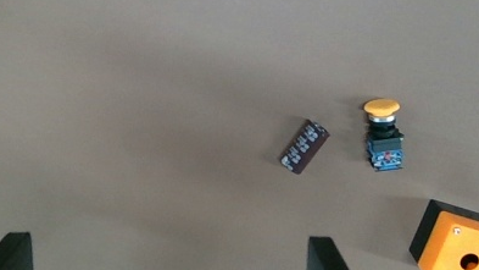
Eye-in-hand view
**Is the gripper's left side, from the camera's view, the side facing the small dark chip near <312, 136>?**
no

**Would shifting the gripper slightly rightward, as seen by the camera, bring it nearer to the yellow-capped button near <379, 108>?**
yes

